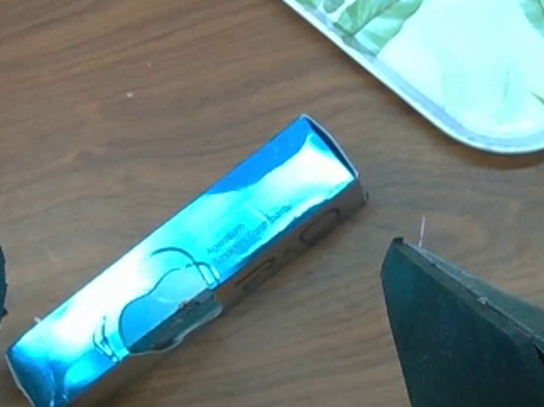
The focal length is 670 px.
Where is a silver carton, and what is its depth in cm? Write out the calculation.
Pixel: (294, 188)
Edges: (27, 394), (342, 152)
Size in pixels = √((342 - 27)² + (394 - 152)²) = 397 px
True size ≈ 18.5 cm
Distance = focal length × true size / size in pixels = 670 × 18.5 / 397 = 31.2 cm
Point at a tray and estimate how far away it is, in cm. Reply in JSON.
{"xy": [505, 27], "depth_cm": 32.5}
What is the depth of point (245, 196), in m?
0.303
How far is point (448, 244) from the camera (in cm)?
31.7
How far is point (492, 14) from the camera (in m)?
0.329
